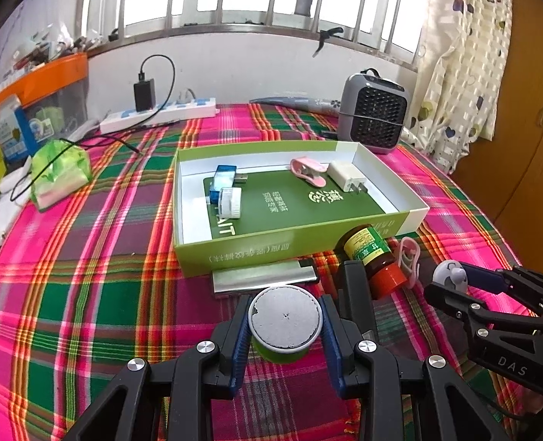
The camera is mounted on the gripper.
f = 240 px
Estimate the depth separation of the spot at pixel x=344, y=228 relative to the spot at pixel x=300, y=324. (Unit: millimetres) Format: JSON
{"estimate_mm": 82}
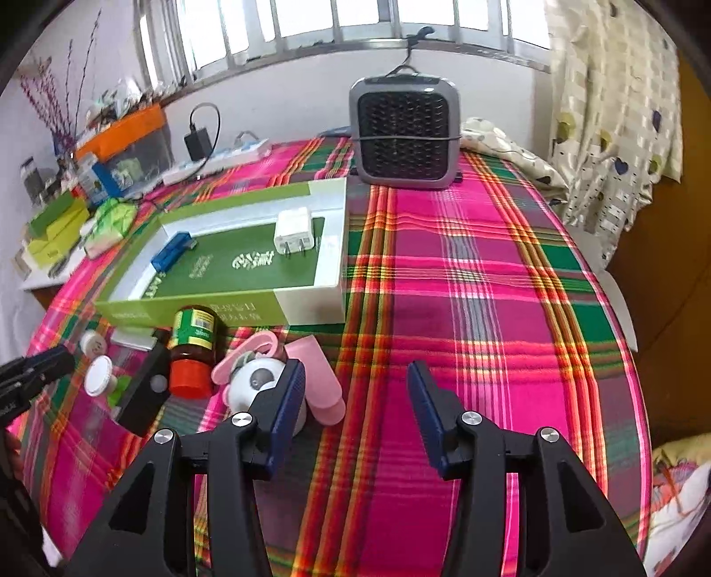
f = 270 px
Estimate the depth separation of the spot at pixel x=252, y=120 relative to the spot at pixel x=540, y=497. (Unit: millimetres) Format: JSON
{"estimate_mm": 519}
